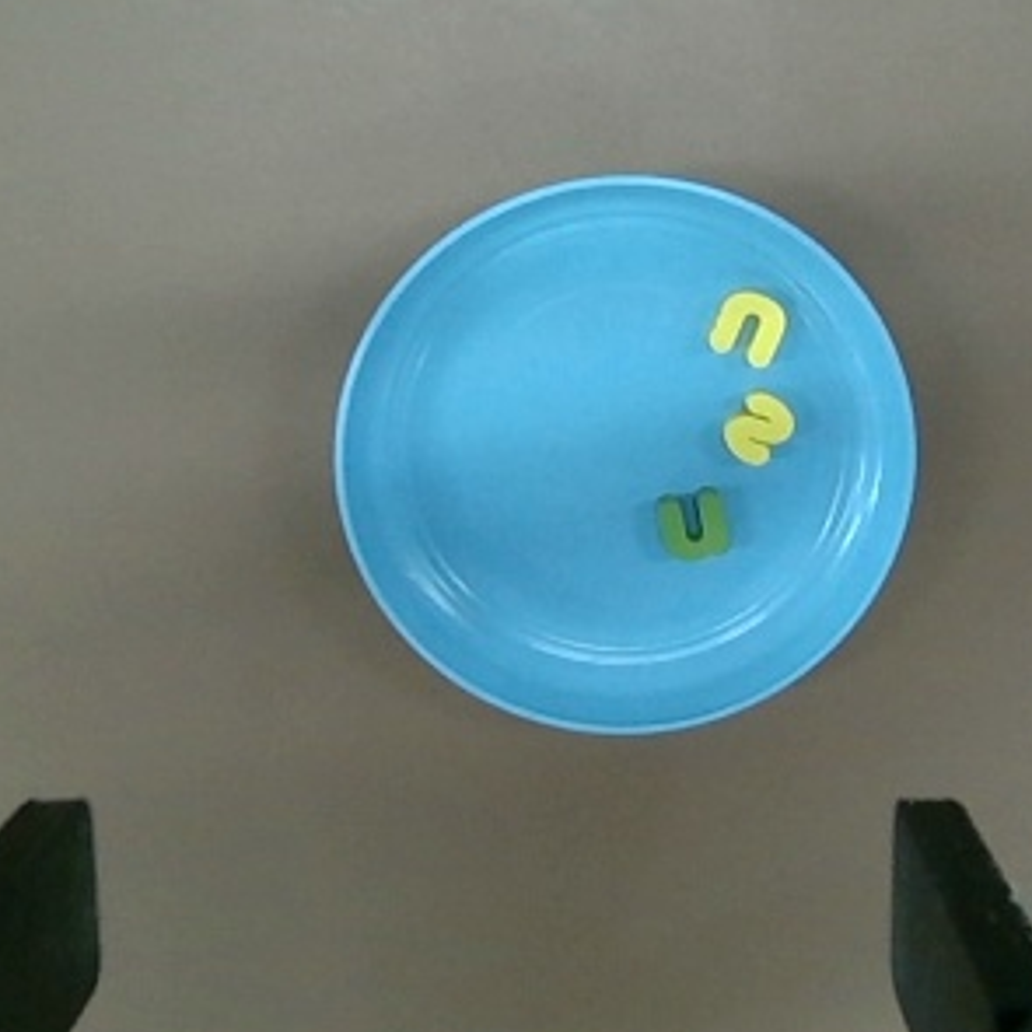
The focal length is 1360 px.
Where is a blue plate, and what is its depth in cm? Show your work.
Location: (561, 526)
Edge pixels: (337, 456), (914, 456)
Size in the image = 914 - 337 = 577 px
Actual size ≈ 19.7 cm
Distance = focal length * actual size / size in the image = 1360 * 19.7 / 577 = 46.4 cm
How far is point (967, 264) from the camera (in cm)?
47.6
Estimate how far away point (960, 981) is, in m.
0.122
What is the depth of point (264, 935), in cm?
51.7
